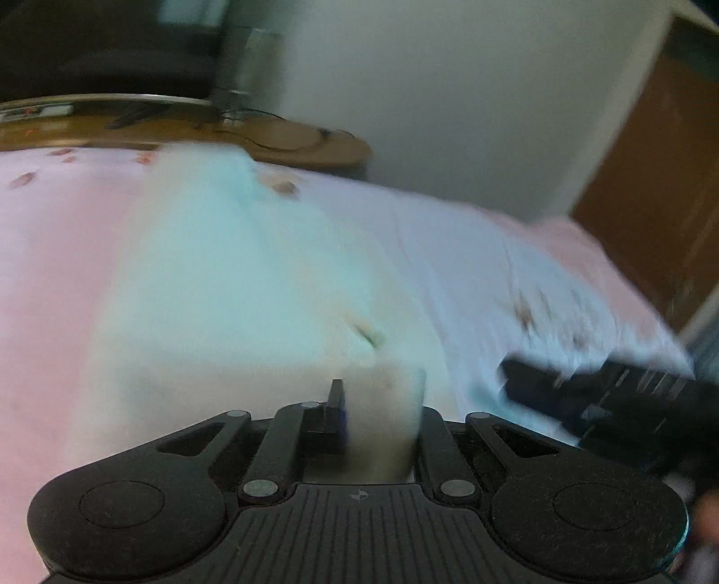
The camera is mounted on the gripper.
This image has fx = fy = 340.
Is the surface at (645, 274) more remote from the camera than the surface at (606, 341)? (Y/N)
Y
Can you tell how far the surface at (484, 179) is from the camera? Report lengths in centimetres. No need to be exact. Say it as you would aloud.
one hundred twenty-five centimetres
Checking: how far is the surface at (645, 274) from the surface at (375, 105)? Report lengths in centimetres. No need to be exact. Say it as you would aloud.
one hundred twenty-nine centimetres
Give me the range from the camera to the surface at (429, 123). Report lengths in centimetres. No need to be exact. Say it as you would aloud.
one hundred three centimetres
